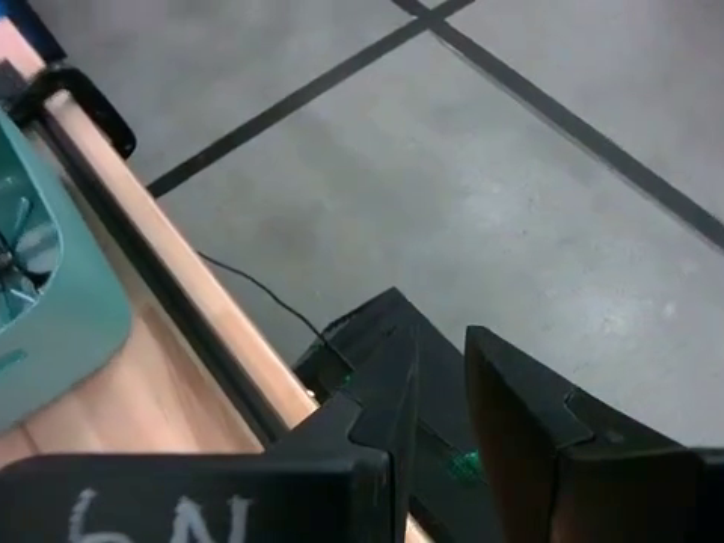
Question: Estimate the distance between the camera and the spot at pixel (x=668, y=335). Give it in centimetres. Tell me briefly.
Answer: Roughly 118.5cm.

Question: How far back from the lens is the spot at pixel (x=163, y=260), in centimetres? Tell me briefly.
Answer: Roughly 44.4cm.

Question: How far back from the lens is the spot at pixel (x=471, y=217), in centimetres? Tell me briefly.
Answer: About 140.1cm.

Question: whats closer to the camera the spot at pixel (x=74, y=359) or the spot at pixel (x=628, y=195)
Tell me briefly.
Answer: The spot at pixel (x=74, y=359).

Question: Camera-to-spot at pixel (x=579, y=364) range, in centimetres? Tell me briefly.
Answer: Roughly 118.2cm from the viewpoint.

